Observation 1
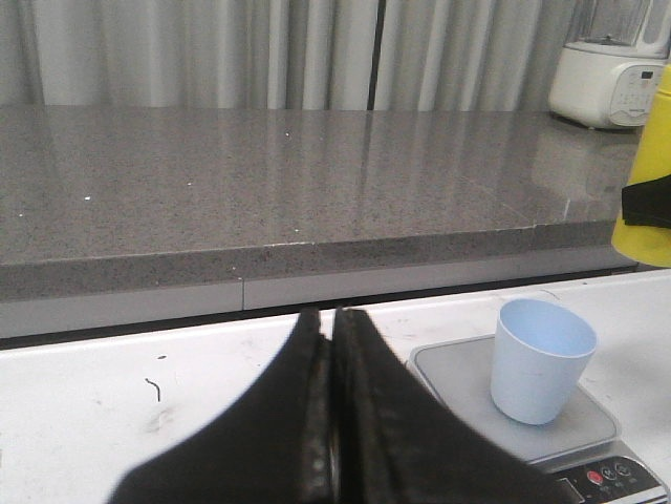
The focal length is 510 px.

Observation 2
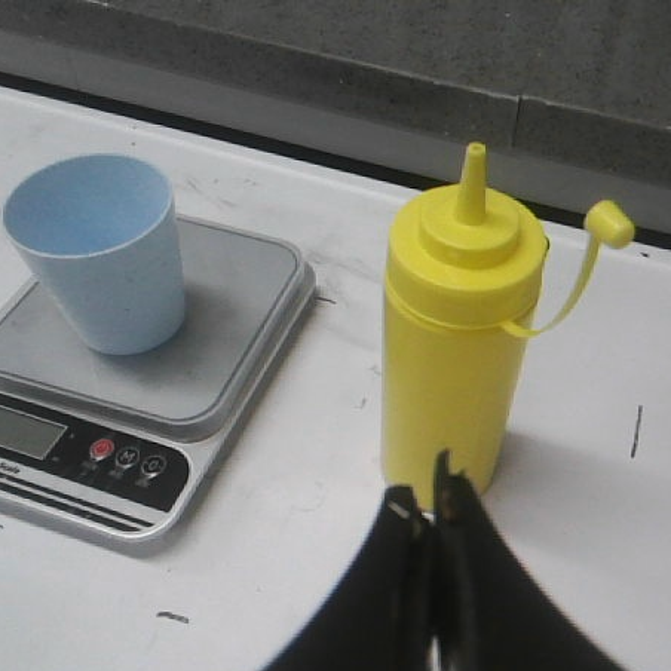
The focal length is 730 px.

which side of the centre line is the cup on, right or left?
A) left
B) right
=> A
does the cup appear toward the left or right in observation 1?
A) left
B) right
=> B
